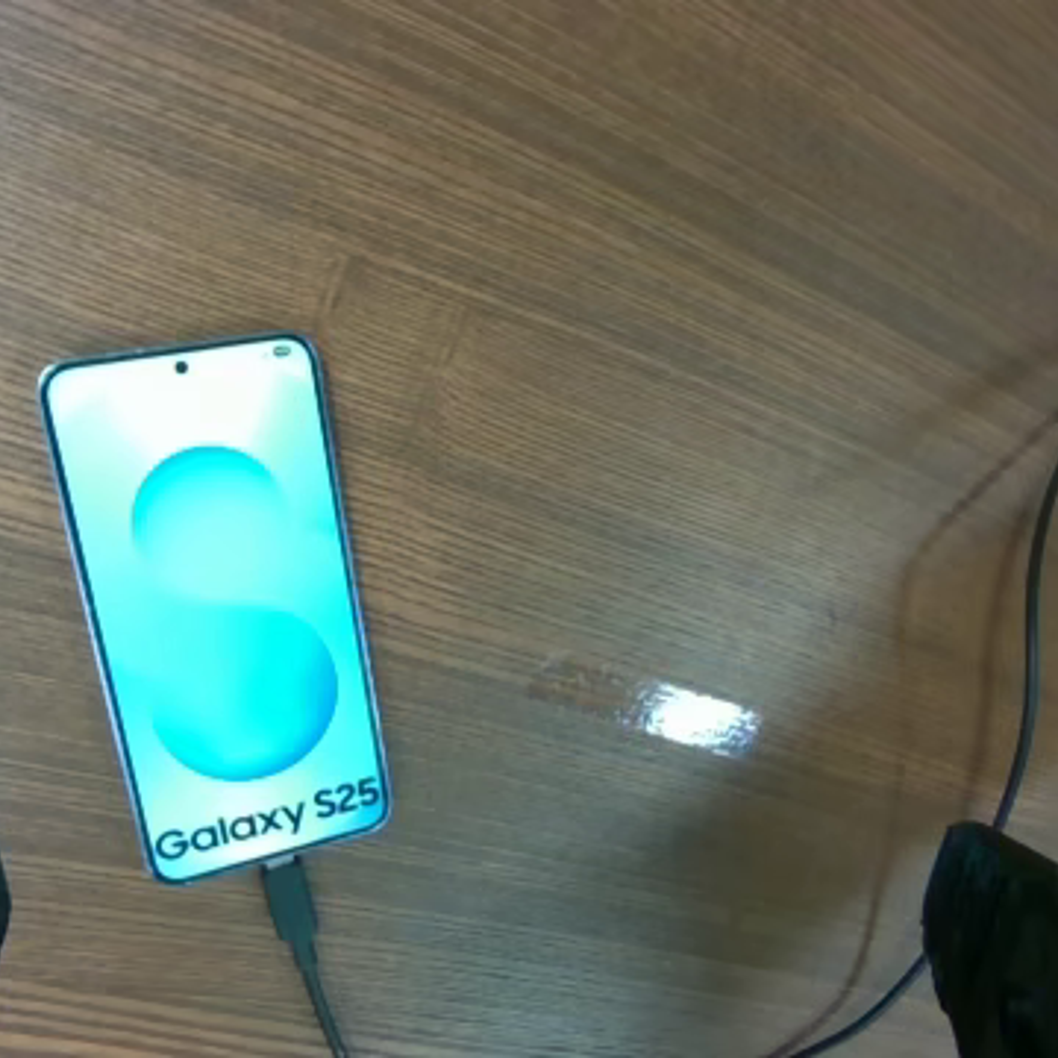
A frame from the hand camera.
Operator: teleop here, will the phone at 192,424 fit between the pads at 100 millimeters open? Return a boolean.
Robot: true
